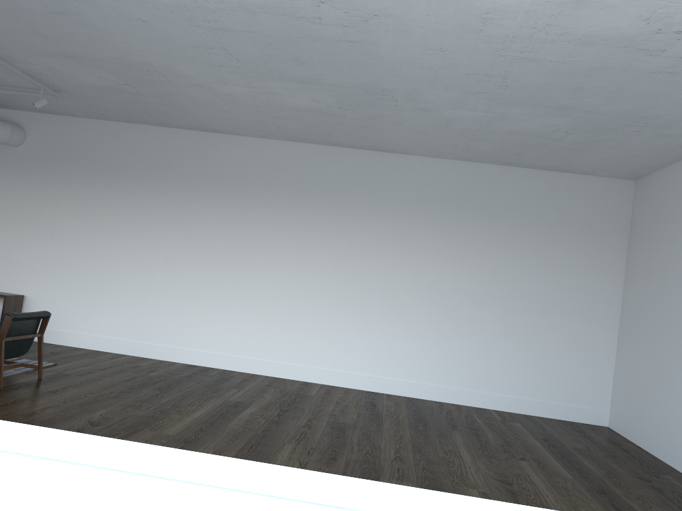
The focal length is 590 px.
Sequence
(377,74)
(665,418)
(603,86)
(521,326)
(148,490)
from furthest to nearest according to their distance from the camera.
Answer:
(521,326) > (665,418) > (377,74) > (603,86) > (148,490)

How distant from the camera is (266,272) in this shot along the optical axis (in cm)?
807

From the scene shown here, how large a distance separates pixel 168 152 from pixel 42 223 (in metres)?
2.08

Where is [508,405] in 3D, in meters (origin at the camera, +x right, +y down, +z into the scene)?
(2.18, 1.96, 7.70)

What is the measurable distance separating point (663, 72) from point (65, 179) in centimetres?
747

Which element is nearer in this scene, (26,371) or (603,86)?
(603,86)

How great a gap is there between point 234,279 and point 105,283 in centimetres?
183

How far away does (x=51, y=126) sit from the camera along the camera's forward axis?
8448mm

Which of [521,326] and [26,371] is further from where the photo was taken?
[521,326]

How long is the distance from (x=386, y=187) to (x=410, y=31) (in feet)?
12.6

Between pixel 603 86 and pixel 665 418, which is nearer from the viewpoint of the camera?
pixel 603 86

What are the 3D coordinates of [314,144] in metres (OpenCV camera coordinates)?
(-0.36, -1.53, 8.12)

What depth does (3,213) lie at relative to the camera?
8.43 metres

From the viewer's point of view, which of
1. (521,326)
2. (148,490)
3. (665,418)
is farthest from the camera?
(521,326)

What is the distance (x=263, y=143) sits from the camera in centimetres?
818

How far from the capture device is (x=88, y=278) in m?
8.27

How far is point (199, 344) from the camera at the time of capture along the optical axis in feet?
26.6

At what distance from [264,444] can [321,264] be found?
11.7 ft

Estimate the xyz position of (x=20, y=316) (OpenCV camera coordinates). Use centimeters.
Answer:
(-301, 57, 555)

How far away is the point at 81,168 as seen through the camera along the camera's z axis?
8379 mm

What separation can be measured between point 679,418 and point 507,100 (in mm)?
3586

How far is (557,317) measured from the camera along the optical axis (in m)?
7.73

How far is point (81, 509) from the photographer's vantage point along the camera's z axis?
8.23ft
